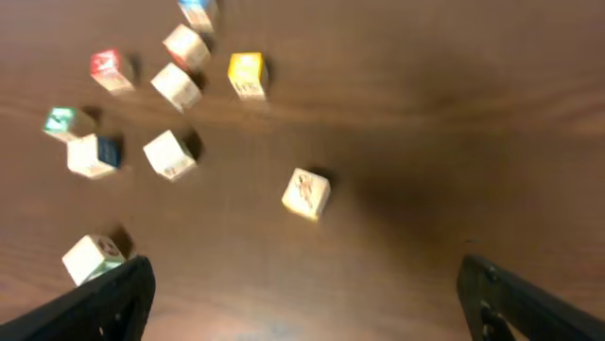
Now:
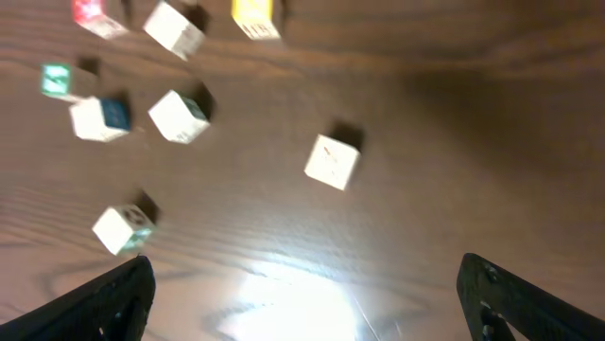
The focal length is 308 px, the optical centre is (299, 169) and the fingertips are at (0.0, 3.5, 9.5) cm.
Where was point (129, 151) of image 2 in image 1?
[114, 187]
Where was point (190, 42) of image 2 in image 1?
[188, 96]
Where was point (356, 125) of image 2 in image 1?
[327, 166]
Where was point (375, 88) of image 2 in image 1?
[342, 137]
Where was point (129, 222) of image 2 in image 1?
[101, 250]
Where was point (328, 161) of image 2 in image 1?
[303, 191]
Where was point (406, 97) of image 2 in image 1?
[368, 144]
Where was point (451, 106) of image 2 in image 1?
[405, 152]
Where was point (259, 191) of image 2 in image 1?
[236, 224]
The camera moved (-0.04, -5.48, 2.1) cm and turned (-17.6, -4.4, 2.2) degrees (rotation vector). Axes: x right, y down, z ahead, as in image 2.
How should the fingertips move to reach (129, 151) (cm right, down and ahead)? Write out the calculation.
In image 1: (114, 187)
Lens distortion: small
Without the rotation = (114, 187) rotated by (17.6, 4.4, -2.2) degrees = (140, 99)
Parallax in y = 99 - 151 = -52 px
Pixels from centre = 99 - 169 = -70 px
Depth = (focal length · move down - pixels from centre · move ahead) / parallax = (308 · (-5.48) - (-70) · 2.1) / (-52) = (-1687.84 - (-147)) / (-52) = -1540.84 / (-52) = 29.6 cm
Right of the camera ≈ -16.6 cm
Down from the camera ≈ -1.7 cm
Offset = (right, down, depth) - fingertips = (-16.6, -1.7, 29.6) - (0.0, 3.5, 9.5) = (-16.6, -5.2, 20.1) cm
Between the fingers? no
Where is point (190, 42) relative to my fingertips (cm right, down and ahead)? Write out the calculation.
In image 1: (188, 96)
Lens distortion: small
Without the rotation = (188, 96) rotated by (17.6, 4.4, -2.2) degrees = (197, -7)
Parallax in y = -7 - 42 = -49 px
Pixels from centre = -7 - 169 = -176 px
Depth = (focal length · move down - pixels from centre · move ahead) / parallax = (308 · (-5.48) - (-176) · 2.1) / (-49) = (-1687.84 - (-369.6)) / (-49) = -1318.24 / (-49) = 26.9 cm
Right of the camera = (x - centre x) · depth / focal length = (190 - 299) · 26.9 / 308 = -9.5 cm
Down from the camera = (y - centre y) · depth / focal length = (42 - 169) · 26.9 / 308 = -11.1 cm
Offset = (right, down, depth) - fingertips = (-9.5, -11.1, 26.9) - (0.0, 3.5, 9.5) = (-9.5, -14.6, 17.4) cm
Between the fingers? no
